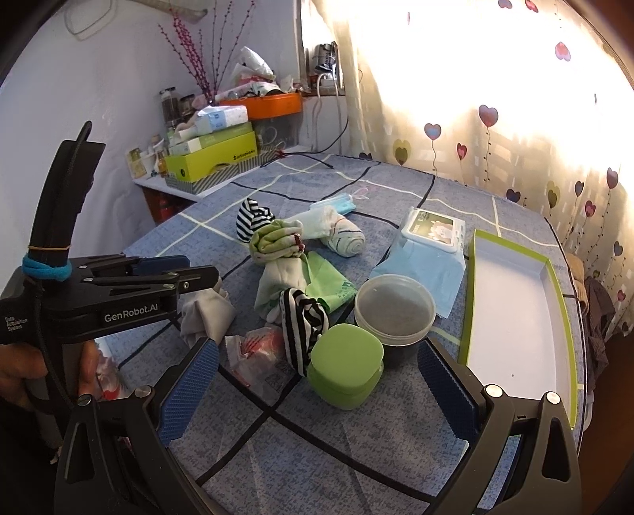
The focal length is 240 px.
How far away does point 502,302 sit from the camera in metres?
0.247

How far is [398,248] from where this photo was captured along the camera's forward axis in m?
0.248

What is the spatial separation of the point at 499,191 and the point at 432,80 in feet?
1.184

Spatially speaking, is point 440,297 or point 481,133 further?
point 481,133

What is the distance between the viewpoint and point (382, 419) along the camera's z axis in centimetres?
17.2

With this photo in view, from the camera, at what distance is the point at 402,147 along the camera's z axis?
23.17 inches

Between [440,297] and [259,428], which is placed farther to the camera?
[440,297]

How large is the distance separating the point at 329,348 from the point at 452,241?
17.5 cm

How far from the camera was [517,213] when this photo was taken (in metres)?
0.420

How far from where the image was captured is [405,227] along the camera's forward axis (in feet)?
0.853

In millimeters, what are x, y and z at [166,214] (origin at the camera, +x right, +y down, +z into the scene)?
(-712, -261, 979)

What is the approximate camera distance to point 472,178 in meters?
0.566

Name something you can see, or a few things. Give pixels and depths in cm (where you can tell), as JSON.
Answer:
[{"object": "wipes pack", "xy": [428, 242], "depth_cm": 23.0}, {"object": "clear-lidded tub", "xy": [394, 313]}, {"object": "green jar", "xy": [344, 364], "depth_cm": 15.6}, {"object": "empty green-rimmed tray", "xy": [562, 313]}]

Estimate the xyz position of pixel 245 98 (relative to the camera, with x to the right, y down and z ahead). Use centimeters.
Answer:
(-23.1, -55.7, 62.9)

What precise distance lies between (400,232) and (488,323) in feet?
0.501

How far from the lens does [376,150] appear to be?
25.39 inches

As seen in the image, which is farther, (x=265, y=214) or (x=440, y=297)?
(x=265, y=214)

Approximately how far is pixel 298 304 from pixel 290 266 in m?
0.048
